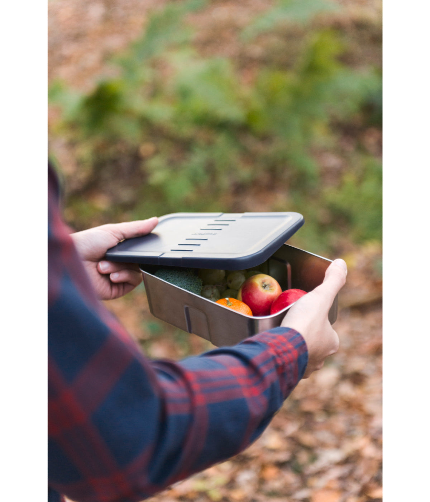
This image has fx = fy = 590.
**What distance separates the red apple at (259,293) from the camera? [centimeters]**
~68 cm

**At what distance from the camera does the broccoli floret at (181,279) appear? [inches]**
~27 in

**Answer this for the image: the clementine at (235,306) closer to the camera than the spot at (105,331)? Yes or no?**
no

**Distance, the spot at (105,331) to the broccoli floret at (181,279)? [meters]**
~0.25 m

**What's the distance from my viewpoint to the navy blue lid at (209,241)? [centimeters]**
~66 cm

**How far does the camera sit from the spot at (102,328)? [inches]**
~17 in

